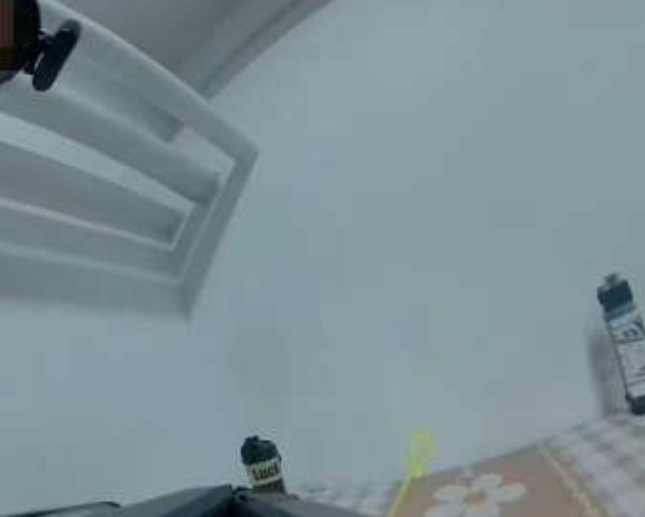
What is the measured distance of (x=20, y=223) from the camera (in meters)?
0.609

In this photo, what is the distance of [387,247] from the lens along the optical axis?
803 mm

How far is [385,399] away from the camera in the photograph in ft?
2.230

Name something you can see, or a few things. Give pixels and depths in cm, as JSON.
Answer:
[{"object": "yellow star stick", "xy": [418, 456], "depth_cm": 60.3}]

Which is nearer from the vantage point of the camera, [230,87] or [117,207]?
[117,207]

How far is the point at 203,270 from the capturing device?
3.445ft

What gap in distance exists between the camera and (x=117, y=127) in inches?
29.12

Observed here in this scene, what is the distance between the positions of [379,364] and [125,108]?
5.595 ft

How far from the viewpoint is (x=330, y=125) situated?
998 millimetres

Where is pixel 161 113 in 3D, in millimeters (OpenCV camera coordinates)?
(-800, -842, 1421)

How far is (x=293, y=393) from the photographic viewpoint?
2.524 feet

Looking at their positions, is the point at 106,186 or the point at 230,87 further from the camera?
the point at 230,87

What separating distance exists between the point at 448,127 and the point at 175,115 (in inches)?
30.64

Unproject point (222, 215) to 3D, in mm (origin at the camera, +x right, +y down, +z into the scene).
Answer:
(-367, -176, 1084)

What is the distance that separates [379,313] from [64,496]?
0.928m

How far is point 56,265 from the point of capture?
0.659 metres

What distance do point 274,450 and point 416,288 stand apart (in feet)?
1.711
